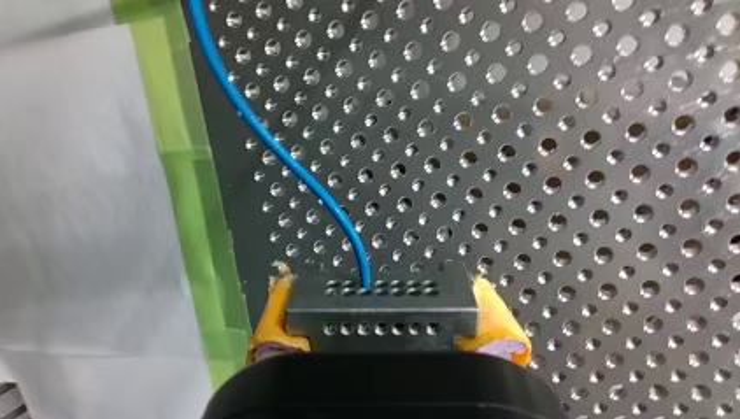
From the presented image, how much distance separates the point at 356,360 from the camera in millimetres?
86

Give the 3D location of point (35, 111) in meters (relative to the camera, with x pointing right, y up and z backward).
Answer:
(-0.239, 0.070, -0.382)

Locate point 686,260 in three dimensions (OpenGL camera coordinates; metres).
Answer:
(0.157, -0.025, -0.261)

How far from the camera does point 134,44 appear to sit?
0.34 m

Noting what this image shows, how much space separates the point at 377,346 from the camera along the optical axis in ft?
0.37

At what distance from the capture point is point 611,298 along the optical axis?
10.95 inches

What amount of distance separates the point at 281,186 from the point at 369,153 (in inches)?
2.48

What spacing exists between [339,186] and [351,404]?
0.24 metres

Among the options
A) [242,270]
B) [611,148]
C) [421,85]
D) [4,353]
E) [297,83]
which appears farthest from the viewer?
[4,353]

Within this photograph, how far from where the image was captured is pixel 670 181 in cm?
25.4

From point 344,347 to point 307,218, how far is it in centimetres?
21.7

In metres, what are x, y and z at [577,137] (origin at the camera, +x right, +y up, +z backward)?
(0.103, 0.036, -0.263)

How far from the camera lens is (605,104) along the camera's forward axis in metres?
0.26

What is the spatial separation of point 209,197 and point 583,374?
0.824 ft

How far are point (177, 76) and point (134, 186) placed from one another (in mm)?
90

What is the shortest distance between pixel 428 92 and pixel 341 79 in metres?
0.05

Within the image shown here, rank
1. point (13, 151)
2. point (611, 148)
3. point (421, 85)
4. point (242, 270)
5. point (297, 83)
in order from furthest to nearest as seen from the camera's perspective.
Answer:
point (13, 151) > point (242, 270) > point (297, 83) > point (421, 85) > point (611, 148)

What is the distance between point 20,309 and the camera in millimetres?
468

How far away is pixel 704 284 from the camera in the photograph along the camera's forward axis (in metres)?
0.26

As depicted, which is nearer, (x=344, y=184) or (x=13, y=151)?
(x=344, y=184)

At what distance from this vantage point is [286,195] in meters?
0.33

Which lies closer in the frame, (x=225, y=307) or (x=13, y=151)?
(x=225, y=307)

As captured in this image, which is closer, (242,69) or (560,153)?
(560,153)
